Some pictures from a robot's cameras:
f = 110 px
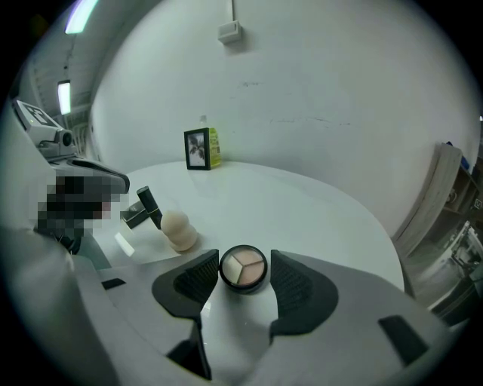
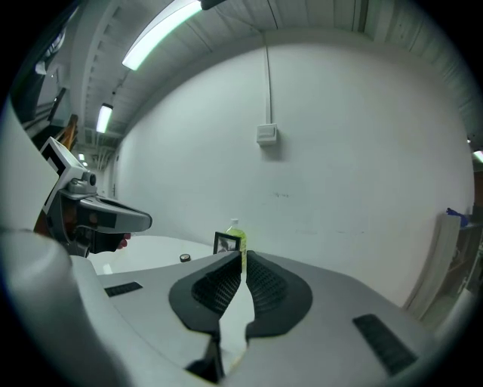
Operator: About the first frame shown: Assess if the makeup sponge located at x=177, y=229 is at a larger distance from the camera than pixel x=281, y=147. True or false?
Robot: False.
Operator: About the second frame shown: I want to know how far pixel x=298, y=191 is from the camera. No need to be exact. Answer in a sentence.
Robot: The camera's distance to pixel x=298, y=191 comes out to 459 mm.
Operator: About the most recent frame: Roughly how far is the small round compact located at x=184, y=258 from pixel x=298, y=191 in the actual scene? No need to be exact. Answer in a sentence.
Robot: The segment joining the small round compact located at x=184, y=258 and pixel x=298, y=191 has a length of 581 mm.
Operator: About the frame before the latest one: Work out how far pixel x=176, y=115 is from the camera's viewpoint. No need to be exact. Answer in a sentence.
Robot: The scene depth at pixel x=176, y=115 is 500 mm.
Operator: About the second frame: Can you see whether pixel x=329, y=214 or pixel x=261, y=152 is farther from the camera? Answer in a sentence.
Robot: Checking pixel x=329, y=214 against pixel x=261, y=152, the farther from the camera turns out to be pixel x=261, y=152.
